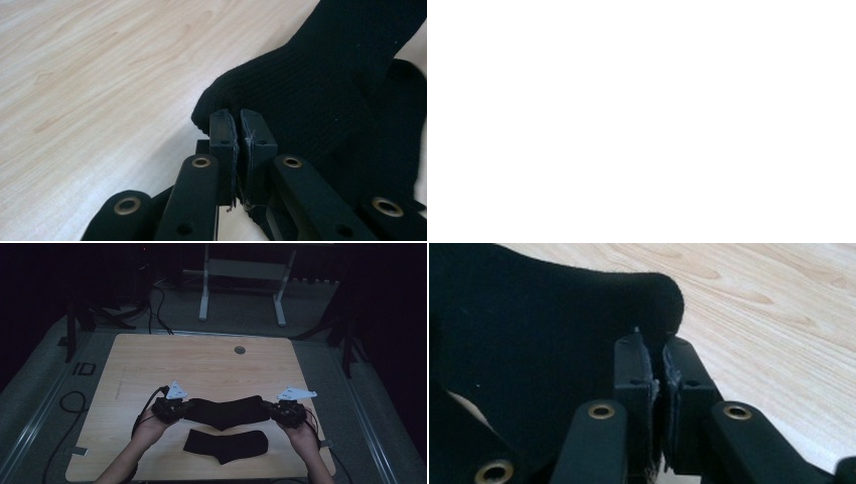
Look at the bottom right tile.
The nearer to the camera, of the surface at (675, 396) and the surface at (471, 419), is the surface at (675, 396).
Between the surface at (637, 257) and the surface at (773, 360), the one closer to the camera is the surface at (773, 360).
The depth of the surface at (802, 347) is 25.8 cm.
